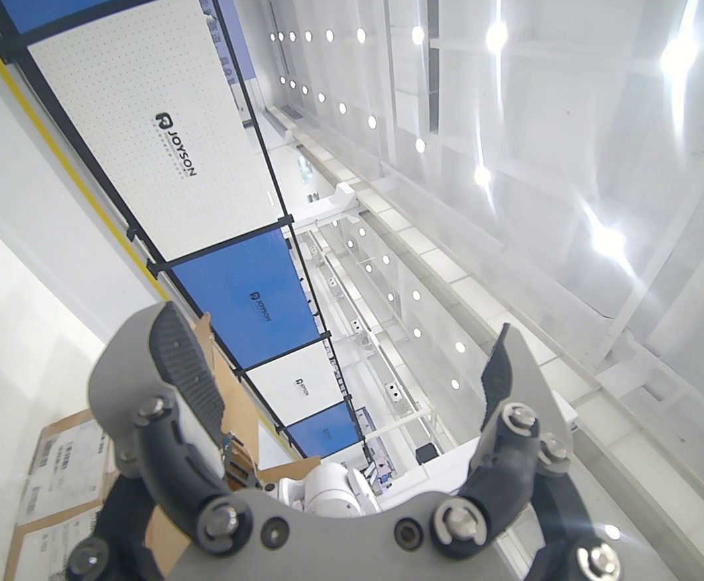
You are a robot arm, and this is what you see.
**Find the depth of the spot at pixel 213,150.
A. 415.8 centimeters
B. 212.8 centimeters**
B

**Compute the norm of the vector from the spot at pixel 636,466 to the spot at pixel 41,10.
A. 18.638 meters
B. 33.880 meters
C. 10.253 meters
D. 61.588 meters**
C

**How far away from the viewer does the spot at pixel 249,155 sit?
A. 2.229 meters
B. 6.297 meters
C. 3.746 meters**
A

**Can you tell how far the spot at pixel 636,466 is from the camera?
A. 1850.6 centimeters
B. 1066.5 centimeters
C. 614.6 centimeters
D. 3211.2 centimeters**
C

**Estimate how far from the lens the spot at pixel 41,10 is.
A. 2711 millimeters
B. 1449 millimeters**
B

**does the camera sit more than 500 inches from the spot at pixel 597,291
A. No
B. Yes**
A

